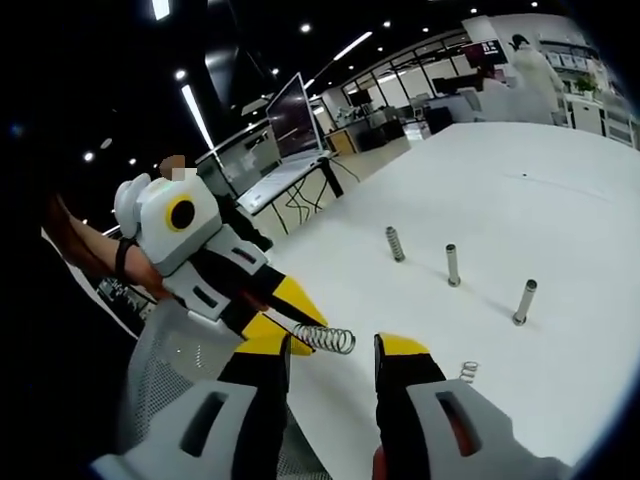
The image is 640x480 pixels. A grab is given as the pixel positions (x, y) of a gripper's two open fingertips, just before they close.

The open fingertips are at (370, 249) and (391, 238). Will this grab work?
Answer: No

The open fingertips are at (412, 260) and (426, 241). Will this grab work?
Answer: No

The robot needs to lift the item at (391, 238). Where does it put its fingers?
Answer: [[387, 254], [402, 237]]

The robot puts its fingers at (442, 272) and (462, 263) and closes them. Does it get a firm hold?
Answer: Yes

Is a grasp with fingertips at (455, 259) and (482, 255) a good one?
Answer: No

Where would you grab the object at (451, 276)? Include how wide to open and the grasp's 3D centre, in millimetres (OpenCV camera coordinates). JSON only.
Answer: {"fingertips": [[439, 269], [466, 265]], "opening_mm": 34, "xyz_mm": [144, 26, 215]}

